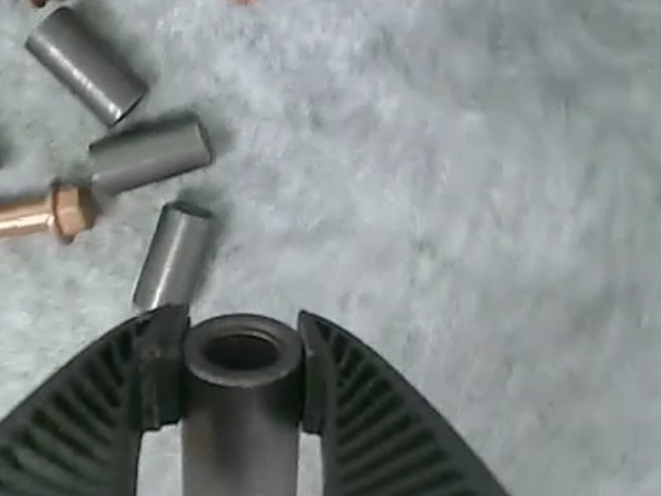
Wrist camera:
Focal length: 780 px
farther-by point 228,234 vs the black sleeve at 239,439:
13.1cm
point 381,315 camera distance:
26.4cm
depth to point 554,9:
24.2cm
estimated depth of point 413,369:
27.0cm
point 305,221 range from camera:
25.3cm
distance between the black sleeve at 239,439 and point 543,89:
17.0cm
distance from camera to point 543,89:
24.9cm
point 571,53 observed depth:
24.7cm
